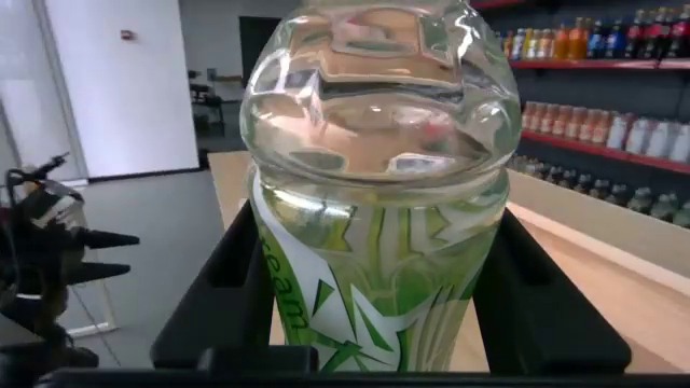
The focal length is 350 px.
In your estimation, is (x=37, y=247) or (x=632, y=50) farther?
(x=632, y=50)

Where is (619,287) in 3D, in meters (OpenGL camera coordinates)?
(0.400, -0.137, -0.523)

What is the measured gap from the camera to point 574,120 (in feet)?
6.515

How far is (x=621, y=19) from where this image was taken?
1734 mm

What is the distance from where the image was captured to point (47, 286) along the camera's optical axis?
0.469 meters

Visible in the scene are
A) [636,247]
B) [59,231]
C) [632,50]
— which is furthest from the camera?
[632,50]

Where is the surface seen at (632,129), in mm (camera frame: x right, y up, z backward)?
(1399, 307, -1747)

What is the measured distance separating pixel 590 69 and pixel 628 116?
0.427 metres

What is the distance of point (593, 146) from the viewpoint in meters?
1.867

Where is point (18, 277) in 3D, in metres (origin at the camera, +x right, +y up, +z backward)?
(-0.403, -0.105, -0.445)

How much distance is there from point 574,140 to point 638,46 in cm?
49.8

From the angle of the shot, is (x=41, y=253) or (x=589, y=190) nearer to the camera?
(x=41, y=253)

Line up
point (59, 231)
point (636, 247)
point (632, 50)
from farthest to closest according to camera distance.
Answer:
point (632, 50) → point (59, 231) → point (636, 247)

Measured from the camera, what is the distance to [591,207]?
52.1cm

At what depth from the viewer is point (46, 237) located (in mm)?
475

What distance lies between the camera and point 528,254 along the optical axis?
8.9 cm

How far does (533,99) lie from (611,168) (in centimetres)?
70.0

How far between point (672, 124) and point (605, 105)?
43.4 cm

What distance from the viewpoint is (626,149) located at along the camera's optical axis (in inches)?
69.88

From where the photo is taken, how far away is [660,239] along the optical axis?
42.9 centimetres

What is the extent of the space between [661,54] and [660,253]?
174.0cm

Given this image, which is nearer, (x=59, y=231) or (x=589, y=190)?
(x=59, y=231)

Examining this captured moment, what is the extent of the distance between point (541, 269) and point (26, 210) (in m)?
0.585
